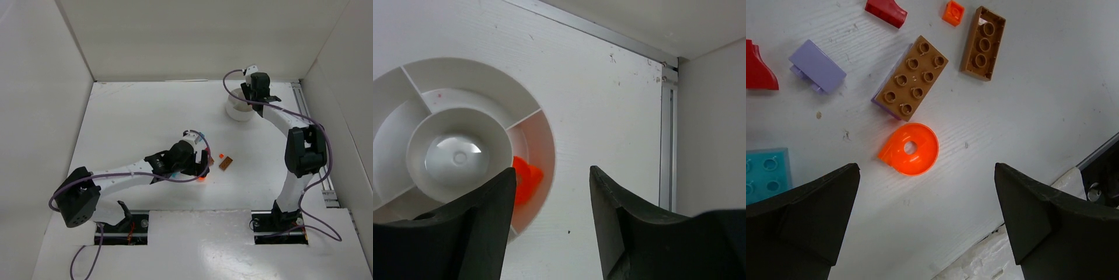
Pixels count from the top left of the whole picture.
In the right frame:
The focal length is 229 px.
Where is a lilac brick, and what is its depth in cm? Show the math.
Position in the image: (817, 65)
Edges: (807, 79), (827, 57)
Apparent size = sqrt((827 - 807)^2 + (79 - 57)^2) = 30 px
Real size ≈ 2.1 cm
Distance = focal length * real size / apparent size = 229 * 2.1 / 30 = 16.0 cm
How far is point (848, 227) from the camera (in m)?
0.208
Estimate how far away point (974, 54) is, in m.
0.227
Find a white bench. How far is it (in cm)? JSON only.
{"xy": [1049, 88], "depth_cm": 28.1}
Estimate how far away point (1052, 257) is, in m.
0.078
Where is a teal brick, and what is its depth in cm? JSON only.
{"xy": [766, 175], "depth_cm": 16.1}
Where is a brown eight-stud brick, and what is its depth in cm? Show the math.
Position in the image: (911, 77)
Edges: (888, 112), (933, 47)
Apparent size = sqrt((933 - 888)^2 + (112 - 47)^2) = 79 px
Real size ≈ 6.5 cm
Distance = focal length * real size / apparent size = 229 * 6.5 / 79 = 18.8 cm
